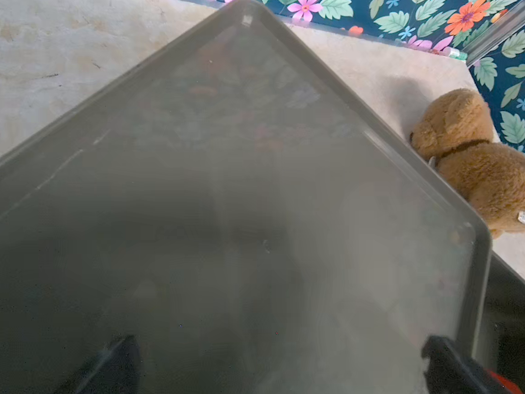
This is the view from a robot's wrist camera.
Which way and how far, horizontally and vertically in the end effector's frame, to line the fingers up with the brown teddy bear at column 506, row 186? right: 29.1cm and down: 10.1cm
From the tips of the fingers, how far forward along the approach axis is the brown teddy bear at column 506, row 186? 29.3cm
